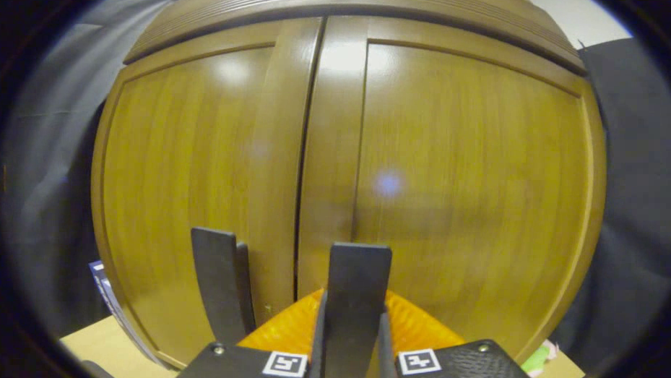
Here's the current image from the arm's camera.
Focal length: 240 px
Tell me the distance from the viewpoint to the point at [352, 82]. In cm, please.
The estimated depth of the point at [352, 82] from the camera is 12.8 cm.
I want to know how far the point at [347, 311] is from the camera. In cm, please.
The point at [347, 311] appears at a camera distance of 10.2 cm.
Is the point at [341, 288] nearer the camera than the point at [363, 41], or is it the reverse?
Comparing how far the point at [341, 288] and the point at [363, 41] are from the camera, the nearer is the point at [341, 288].
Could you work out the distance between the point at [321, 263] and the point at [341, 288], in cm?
The Euclidean distance from the point at [321, 263] to the point at [341, 288] measures 3.1 cm.
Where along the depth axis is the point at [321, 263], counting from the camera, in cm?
Along the camera's viewing axis, the point at [321, 263] is 13.2 cm out.
